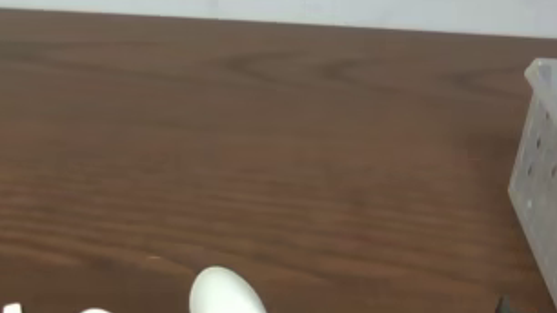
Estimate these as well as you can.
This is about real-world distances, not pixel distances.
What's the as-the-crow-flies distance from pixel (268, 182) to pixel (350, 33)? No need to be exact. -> 10 inches.
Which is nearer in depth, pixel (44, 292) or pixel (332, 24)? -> Pixel (44, 292).
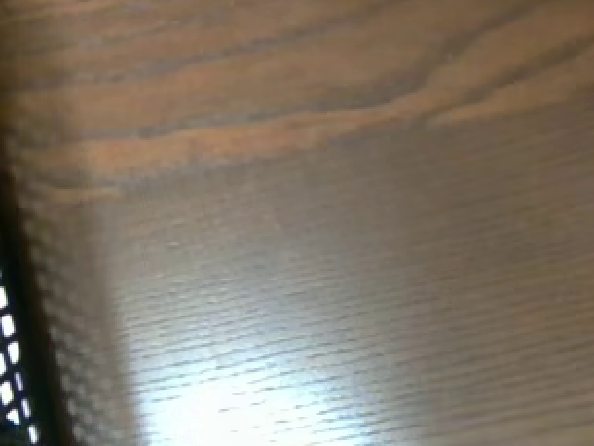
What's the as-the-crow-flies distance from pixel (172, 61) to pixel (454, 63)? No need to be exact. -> 5 inches.
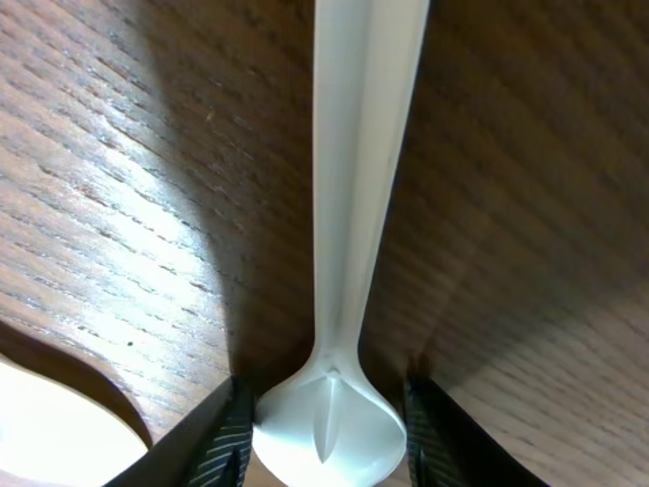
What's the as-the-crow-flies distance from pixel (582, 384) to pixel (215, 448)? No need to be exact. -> 3 inches.
